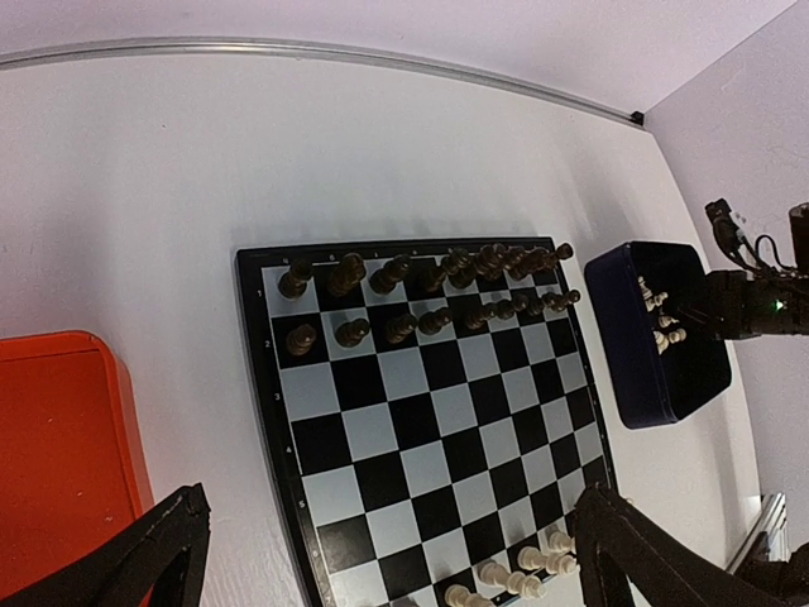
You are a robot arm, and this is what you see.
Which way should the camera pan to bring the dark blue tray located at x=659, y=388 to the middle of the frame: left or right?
Right.
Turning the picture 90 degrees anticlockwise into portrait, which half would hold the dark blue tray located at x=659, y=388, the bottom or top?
Top.
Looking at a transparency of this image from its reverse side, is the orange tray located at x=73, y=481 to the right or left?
Right.
